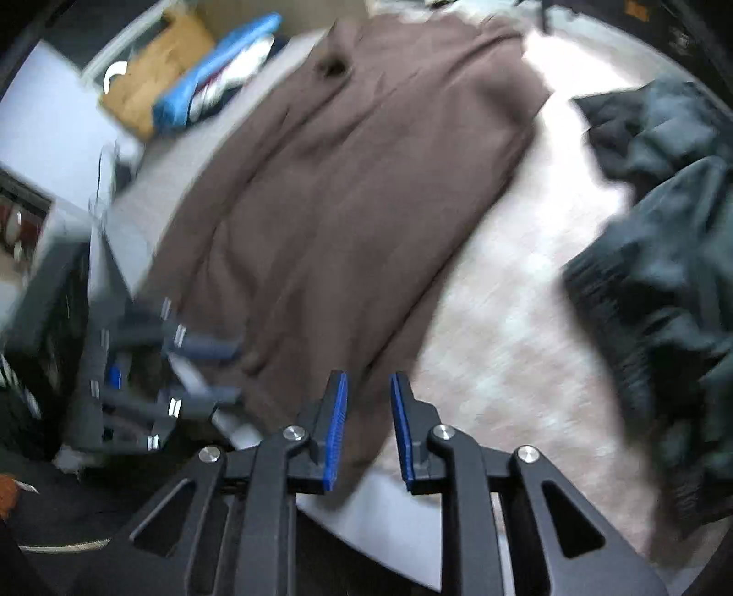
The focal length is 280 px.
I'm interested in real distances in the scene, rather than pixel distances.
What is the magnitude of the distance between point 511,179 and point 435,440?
0.638ft

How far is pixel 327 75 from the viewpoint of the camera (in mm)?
252

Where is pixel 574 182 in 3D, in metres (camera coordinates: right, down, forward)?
(0.162, -0.098, 0.161)

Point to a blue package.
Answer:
(206,64)

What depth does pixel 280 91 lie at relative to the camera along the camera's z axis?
0.888 ft

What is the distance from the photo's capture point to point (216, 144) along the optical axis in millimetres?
330

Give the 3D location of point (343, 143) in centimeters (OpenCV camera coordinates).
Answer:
(-2.2, -14.9, 22.7)

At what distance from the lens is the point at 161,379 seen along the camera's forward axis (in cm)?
24.1

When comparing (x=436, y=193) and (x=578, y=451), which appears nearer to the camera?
(x=578, y=451)

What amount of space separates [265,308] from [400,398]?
148 mm

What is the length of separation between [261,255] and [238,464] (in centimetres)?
19.4

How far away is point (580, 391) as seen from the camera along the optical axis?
12.9 cm

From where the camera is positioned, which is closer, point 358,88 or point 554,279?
point 554,279

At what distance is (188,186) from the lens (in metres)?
0.322

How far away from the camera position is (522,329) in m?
0.154

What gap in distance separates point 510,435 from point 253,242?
0.253 metres

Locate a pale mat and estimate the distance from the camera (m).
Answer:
(526,330), 0.152 m

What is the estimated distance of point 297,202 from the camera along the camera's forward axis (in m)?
0.231
